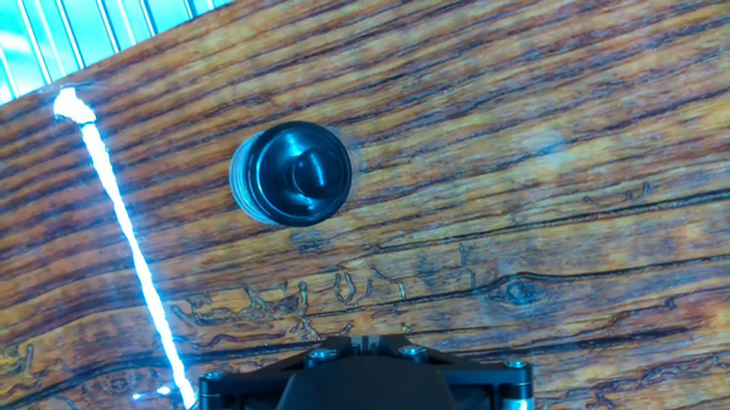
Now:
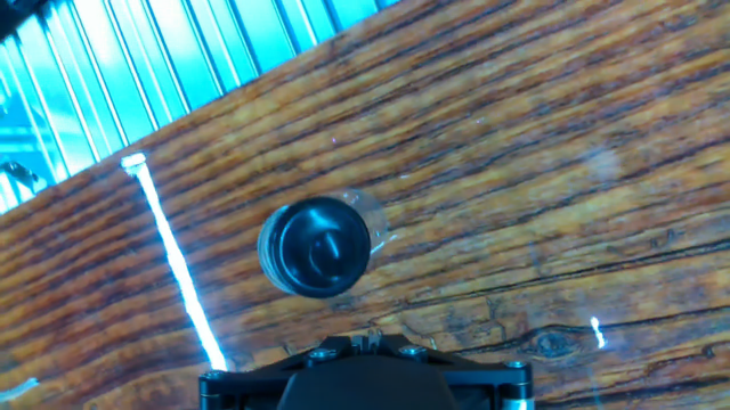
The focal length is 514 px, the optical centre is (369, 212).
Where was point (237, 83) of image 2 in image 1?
[210, 6]
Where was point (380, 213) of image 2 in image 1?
[357, 153]
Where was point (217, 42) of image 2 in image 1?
out of view
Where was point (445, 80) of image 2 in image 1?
[435, 16]
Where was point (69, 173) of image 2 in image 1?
[14, 95]
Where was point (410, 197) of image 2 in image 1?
[388, 139]
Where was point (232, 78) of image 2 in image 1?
out of view
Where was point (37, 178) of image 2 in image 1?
out of view
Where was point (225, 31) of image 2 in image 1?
out of view
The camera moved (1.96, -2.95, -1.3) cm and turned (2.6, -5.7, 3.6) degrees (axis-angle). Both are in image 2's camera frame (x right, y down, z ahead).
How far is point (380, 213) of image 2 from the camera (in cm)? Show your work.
Match in image 1: (357, 153)
Lens distortion: small
Corrected for the turn = (357, 153) rotated by (-2.6, 5.7, -3.6) degrees = (405, 176)
Shift in y = 176 - 213 = -37 px
Pixels from centre = 176 - 212 = -36 px
Depth = (focal length × move down - pixels from centre × move ahead) / shift = (514 × (-2.95) - (-36) × (-1.3)) / (-37) = (-1516.3 - 46.8) / (-37) = -1563.1 / (-37) = 42.2 cm
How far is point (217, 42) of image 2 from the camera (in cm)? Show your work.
Match in image 1: out of view, so can't triangulate
Estimated depth ≈ 46.0 cm
